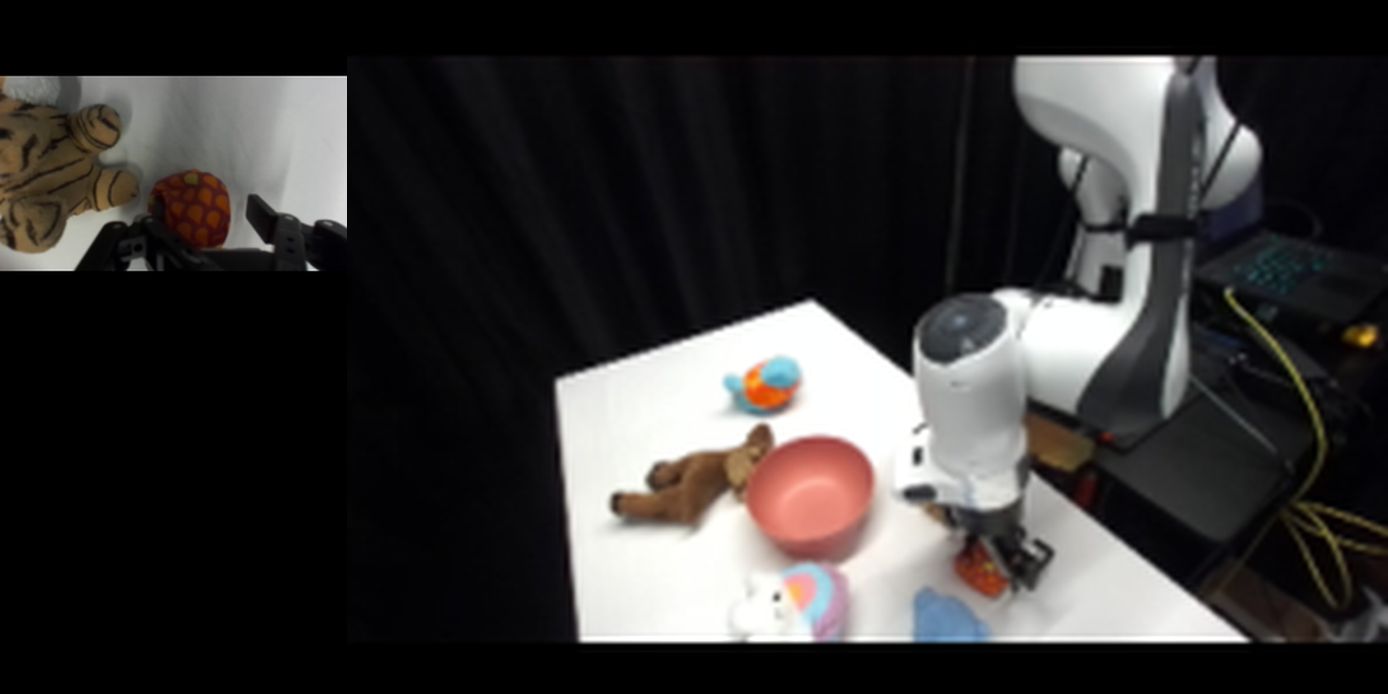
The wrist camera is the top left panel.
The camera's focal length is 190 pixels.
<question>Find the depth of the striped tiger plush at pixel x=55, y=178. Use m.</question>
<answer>0.116m.</answer>
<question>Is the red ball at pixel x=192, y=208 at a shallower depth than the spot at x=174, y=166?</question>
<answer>Yes.</answer>
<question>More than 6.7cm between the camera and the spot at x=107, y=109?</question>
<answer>Yes.</answer>
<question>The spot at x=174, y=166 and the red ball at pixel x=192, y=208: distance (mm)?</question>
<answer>48mm.</answer>
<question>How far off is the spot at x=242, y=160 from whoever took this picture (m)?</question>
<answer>0.169m.</answer>
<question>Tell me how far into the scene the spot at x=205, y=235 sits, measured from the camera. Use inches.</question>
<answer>4.9in.</answer>
